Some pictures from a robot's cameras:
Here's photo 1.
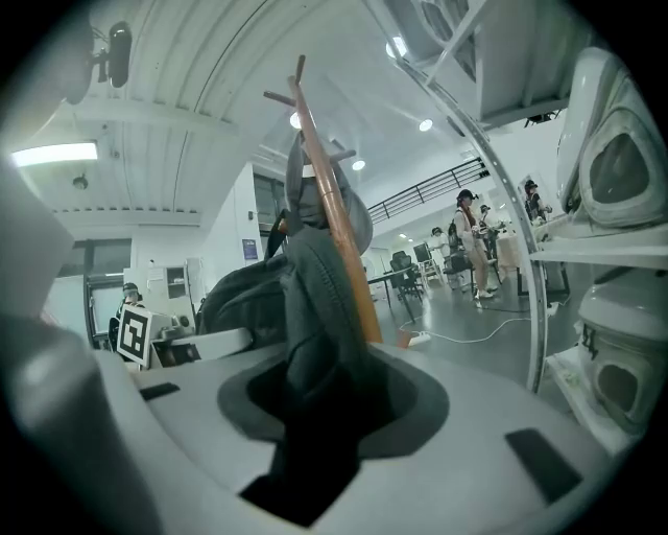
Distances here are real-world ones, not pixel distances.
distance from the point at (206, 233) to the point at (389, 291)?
As the crow flies, the point at (206, 233) to the point at (389, 291) is 14.0 ft.
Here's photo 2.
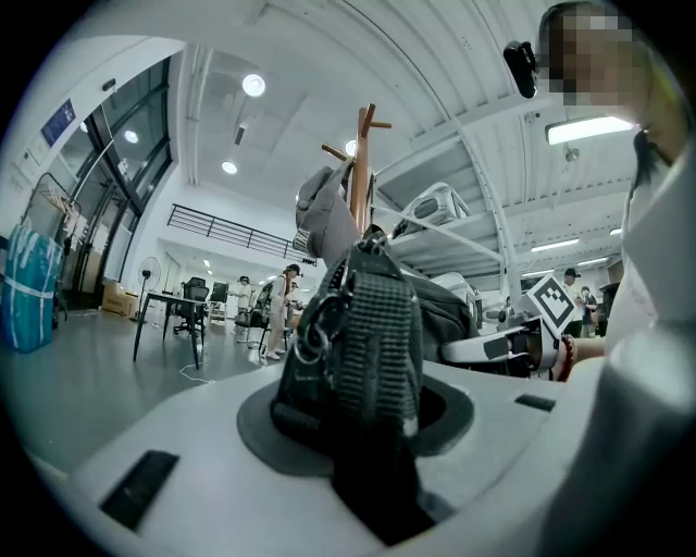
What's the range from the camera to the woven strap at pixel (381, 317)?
Along the camera's viewing axis, the woven strap at pixel (381, 317) is 0.2 ft out.
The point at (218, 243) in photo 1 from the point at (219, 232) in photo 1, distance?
The direct distance between the point at (218, 243) in photo 1 and the point at (219, 232) in photo 1 works out to 0.8 ft.
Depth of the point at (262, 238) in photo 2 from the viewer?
The z-distance from the camera to the point at (262, 238) in photo 2 is 17.7 ft.
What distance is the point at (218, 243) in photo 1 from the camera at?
The depth of the point at (218, 243) in photo 1 is 8.3 ft.
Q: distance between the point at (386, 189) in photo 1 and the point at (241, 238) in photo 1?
The estimated distance from the point at (241, 238) in photo 1 to the point at (386, 189) in photo 1 is 17.4 ft.
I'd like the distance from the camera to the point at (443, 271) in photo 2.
The point at (443, 271) in photo 2 sits 3.8 ft from the camera.
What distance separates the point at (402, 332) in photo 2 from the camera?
The z-distance from the camera to the point at (402, 332) in photo 2 is 0.2 ft.
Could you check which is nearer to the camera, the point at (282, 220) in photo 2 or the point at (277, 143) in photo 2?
Between the point at (277, 143) in photo 2 and the point at (282, 220) in photo 2, the nearer to the camera turns out to be the point at (277, 143) in photo 2.
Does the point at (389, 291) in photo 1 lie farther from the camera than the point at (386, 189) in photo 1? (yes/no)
no
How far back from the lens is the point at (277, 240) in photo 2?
Relative to the camera, the point at (277, 240) in photo 2 sits at a depth of 19.0 ft.
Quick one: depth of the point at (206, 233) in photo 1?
The point at (206, 233) in photo 1 has a depth from the camera of 7.8 ft.
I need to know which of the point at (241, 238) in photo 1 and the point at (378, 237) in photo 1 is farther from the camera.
Between the point at (241, 238) in photo 1 and the point at (378, 237) in photo 1, the one lying at greater depth is the point at (378, 237) in photo 1.
